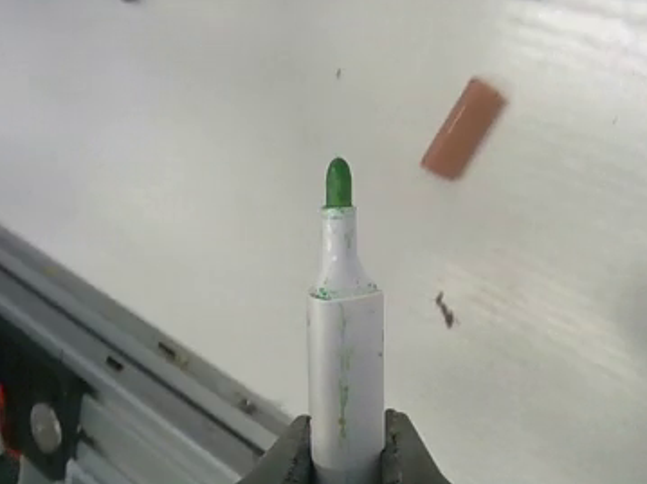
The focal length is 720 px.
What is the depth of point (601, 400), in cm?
21.2
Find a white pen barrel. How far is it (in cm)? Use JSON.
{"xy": [343, 355], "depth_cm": 11.1}
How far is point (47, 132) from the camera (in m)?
0.366
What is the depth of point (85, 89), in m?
0.341
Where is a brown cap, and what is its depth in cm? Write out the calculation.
Position in the image: (462, 128)
Endpoints: (437, 175), (492, 84)
Span in the image = sqrt((492 - 437)^2 + (175 - 84)^2) = 106 px
True span ≈ 3.2 cm
Depth = focal length * true span / span in the image = 720 * 3.2 / 106 = 21.7 cm
